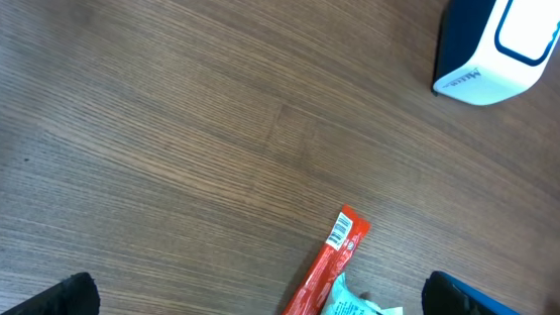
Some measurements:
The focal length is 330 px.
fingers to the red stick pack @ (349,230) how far Approx. 231 mm.
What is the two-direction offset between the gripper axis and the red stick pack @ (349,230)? Right 82 mm, down 112 mm.
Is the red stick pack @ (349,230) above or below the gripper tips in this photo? Above.
